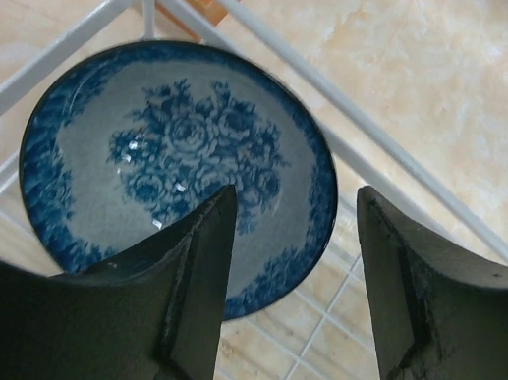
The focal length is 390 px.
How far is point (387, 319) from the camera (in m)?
0.100
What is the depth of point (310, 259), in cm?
15.1
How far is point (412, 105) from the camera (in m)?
0.311
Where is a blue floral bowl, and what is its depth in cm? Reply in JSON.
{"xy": [172, 154], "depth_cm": 17.5}
